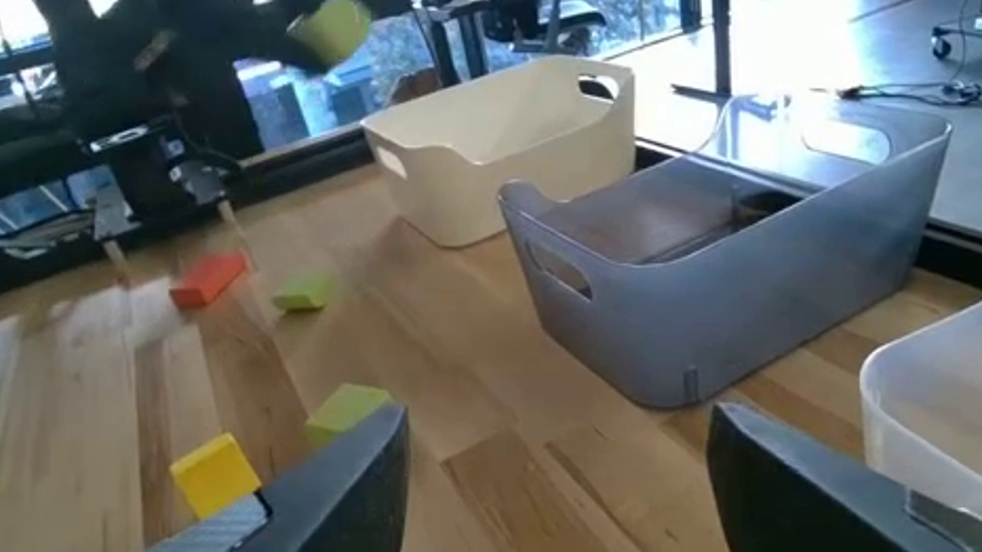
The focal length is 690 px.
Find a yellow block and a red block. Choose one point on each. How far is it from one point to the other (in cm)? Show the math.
Yellow block: pixel (215, 472), depth ≈ 30.6 cm
Red block: pixel (220, 268), depth ≈ 53.5 cm
Offset across the image ≈ 14.2 cm
Depth offset = 53.5 − 30.6 = 22.9 cm
Distance = √(offset across the image² + depth offset²) = √(14.2² + 22.9²) = 26.9 cm
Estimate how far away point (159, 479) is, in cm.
34.8
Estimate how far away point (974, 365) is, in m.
0.21
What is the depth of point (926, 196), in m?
0.33
